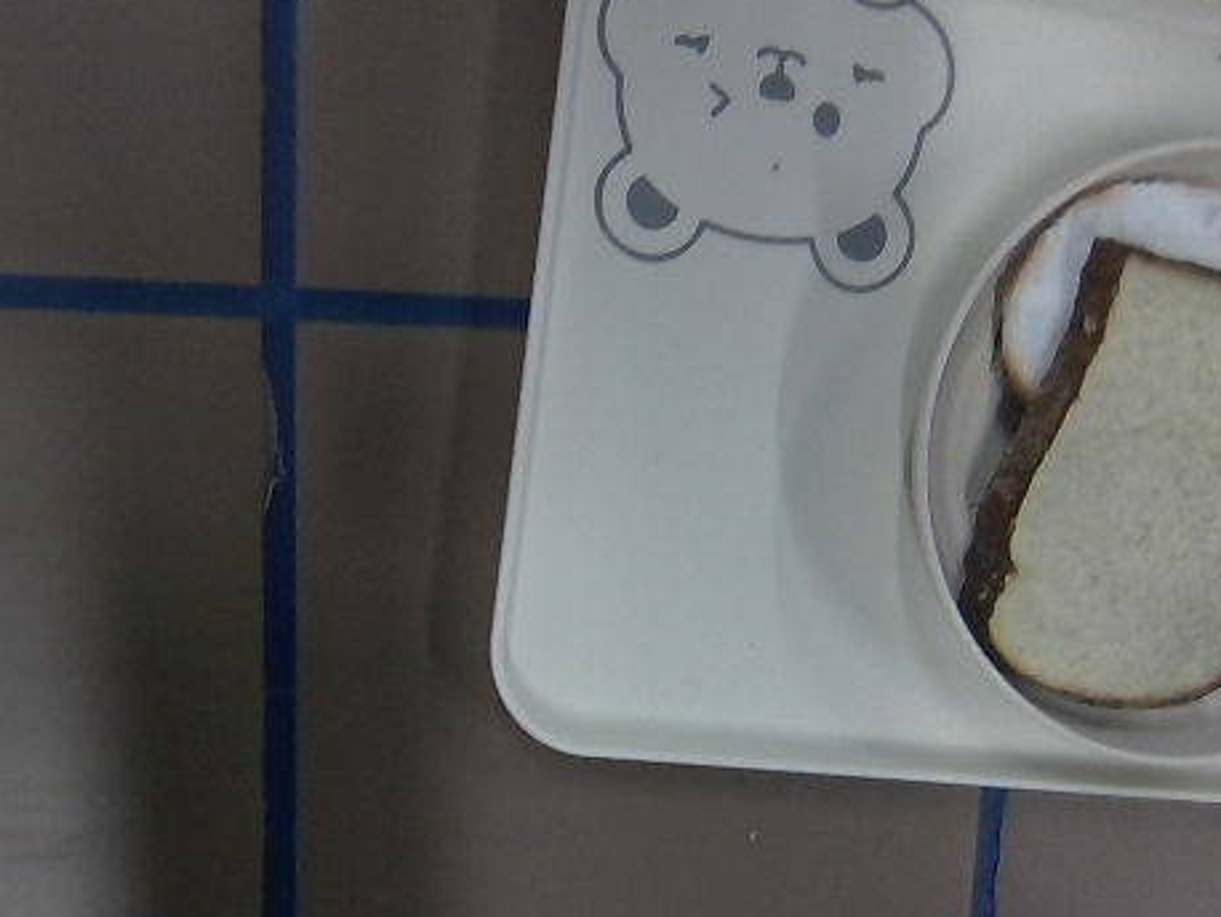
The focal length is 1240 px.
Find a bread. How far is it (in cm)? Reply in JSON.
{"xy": [1121, 563], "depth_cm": 37.8}
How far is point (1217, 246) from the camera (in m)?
0.386
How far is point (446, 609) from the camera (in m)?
0.380
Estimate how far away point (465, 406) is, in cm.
37.4
